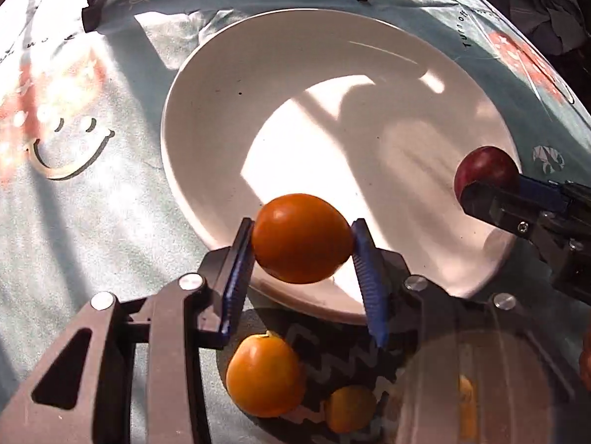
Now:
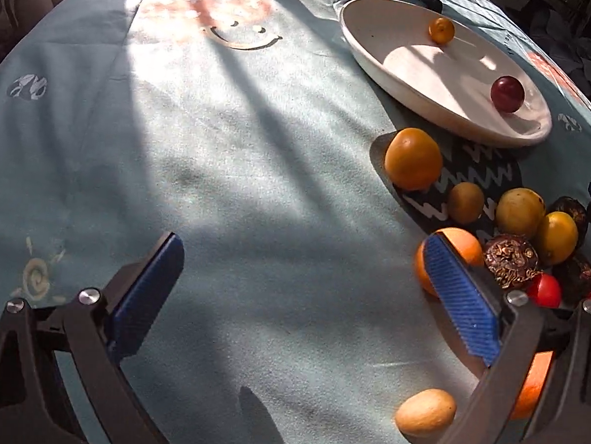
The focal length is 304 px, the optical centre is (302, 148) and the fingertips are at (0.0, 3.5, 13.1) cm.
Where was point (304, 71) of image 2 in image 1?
[132, 208]
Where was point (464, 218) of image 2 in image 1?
[341, 429]
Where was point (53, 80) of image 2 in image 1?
out of view
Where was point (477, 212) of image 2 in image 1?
[357, 426]
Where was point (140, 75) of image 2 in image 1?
out of view
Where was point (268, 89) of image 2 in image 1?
[88, 256]
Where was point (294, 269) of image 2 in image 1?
out of view
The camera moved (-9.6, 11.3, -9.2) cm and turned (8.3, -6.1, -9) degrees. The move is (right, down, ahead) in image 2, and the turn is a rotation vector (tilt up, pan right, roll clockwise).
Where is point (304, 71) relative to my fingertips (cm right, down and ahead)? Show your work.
Match in image 1: (132, 208)
Lens distortion: noticeable, but triangulation still works here
Without the rotation = (132, 208) rotated by (-8.3, 6.1, 9) degrees = (157, 226)
Shift in y = 226 − 71 = 155 px
Pixels from centre = 226 − 148 = 78 px
Depth = (focal length × move down − pixels from centre × move ahead) ÷ shift = (304 × 11.3 − 78 × (-9.2)) ÷ 155 = (3435.2 − (-717.6)) ÷ 155 = 4152.8 ÷ 155 = 26.8 cm
Right of the camera = (x − centre x) × depth ÷ focal length = (304 − 302) × 26.8 ÷ 304 = 0.2 cm
Down from the camera = (y − centre y) × depth ÷ focal length = (71 − 148) × 26.8 ÷ 304 = -6.8 cm
From the fingertips = (right, down, depth) − fingertips = (0.2, -6.8, 26.8) − (0.0, 3.5, 13.1) = (0.2, -10.3, 13.7) cm
Between the fingers? no
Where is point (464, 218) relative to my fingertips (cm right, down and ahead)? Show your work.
Match in image 1: (341, 429)
Lens distortion: too large to triangulate
Depth by eye ≈ 16.9 cm
Right of the camera ≈ 10.2 cm
Down from the camera ≈ 4.4 cm
From the fingertips = (right, down, depth) − fingertips = (10.2, 4.4, 16.9) − (0.0, 3.5, 13.1) = (10.2, 0.9, 3.8) cm
Between the fingers? no
